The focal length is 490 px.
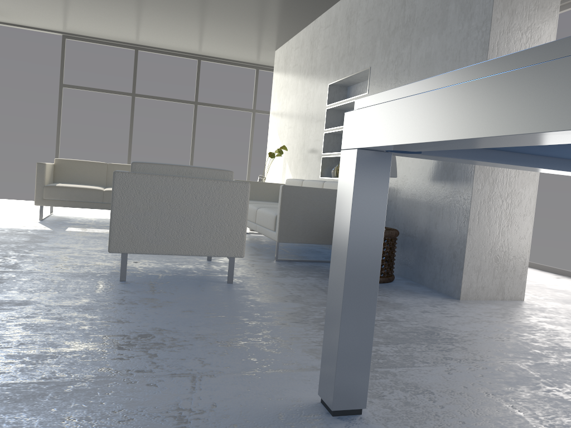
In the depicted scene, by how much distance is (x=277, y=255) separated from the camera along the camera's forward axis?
3.82 m

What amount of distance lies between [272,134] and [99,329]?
5.47 meters

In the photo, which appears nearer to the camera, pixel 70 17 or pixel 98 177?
pixel 98 177

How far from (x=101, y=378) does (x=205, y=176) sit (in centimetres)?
155

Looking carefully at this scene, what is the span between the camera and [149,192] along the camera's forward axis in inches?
105

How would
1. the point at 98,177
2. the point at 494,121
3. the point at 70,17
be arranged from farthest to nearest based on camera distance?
the point at 70,17 > the point at 98,177 > the point at 494,121

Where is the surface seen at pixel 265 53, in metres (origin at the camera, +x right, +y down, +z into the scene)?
(-0.31, -2.40, 7.42)

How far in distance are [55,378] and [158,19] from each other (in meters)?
5.67

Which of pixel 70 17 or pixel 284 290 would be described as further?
pixel 70 17

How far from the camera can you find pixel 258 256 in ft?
13.0

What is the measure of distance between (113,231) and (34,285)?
1.50ft

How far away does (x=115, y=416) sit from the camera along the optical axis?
1.23 metres

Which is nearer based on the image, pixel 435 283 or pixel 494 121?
pixel 494 121

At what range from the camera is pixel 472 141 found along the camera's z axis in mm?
897

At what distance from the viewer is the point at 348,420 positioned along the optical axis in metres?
1.31

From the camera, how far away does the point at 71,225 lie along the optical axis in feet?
16.1

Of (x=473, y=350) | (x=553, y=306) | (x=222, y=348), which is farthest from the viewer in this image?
(x=553, y=306)

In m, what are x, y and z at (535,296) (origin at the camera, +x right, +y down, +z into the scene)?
(1.66, 0.55, 3.30)

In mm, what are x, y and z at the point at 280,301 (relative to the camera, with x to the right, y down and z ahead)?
(-27, 450, 2552)

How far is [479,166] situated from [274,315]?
5.12 feet

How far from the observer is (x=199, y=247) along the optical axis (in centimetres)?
278

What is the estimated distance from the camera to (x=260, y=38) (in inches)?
262

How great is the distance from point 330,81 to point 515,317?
127 inches
